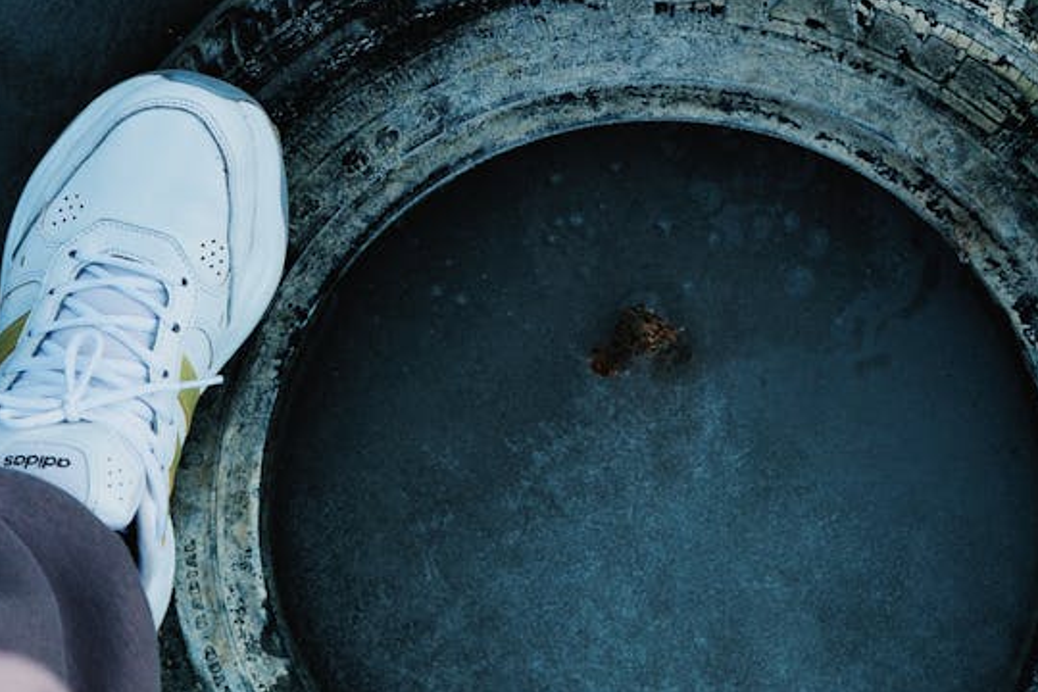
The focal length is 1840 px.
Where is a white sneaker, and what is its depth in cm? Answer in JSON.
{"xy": [129, 298], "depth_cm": 85.6}
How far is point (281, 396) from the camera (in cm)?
87.9
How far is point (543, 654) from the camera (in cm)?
88.3
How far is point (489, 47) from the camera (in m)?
0.860
